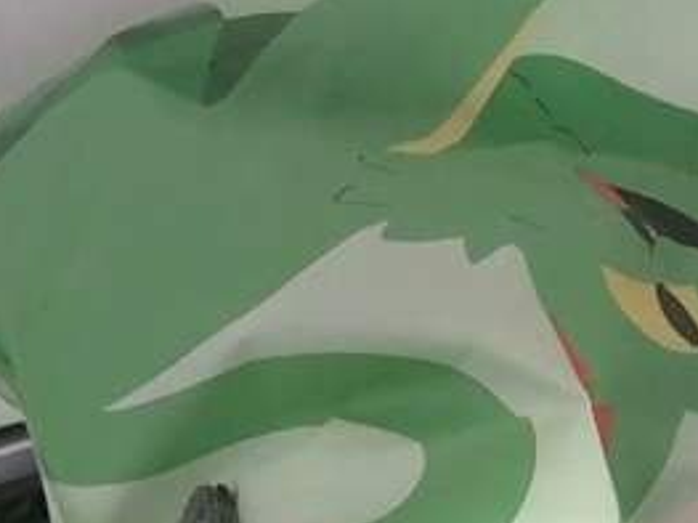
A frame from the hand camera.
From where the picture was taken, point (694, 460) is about 0.149 m away.
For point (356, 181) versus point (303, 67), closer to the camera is point (356, 181).
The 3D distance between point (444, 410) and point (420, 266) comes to 0.024 m.
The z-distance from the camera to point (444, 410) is 0.135 m.
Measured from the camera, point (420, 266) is 0.153 m away.
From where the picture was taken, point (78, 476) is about 0.146 m away.
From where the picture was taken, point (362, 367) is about 0.139 m away.
